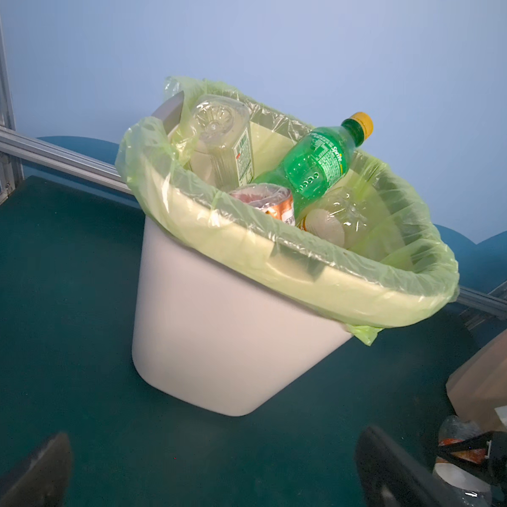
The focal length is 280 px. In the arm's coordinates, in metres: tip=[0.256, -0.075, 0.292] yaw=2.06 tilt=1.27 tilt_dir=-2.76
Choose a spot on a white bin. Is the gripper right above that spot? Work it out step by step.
White bin: at (219, 351)
Spot straight below the gripper: below the image
Error right in the image ≈ 0.055 m
Error up in the image ≈ 0.117 m
Image right, in the arm's axes = (cos(yaw), sin(yaw)) = (cos(2.06), sin(2.06)) = (-0.470, 0.883)
Image up, in the arm's axes = (-sin(yaw), cos(yaw)) = (-0.883, -0.470)
Move = error right × image right + error up × image up = 0.055 × (-0.470, 0.883) + 0.117 × (-0.883, -0.470) = (-0.129, -0.006) m
Target = tip + move = (0.256, -0.075) + (-0.129, -0.006) = (0.127, -0.081) m
Length of the move = √((-0.129)² + (-0.006)²) = 0.129 m
Lined up (within 0.02 m)? 0.129 ≥ 0.02, so no
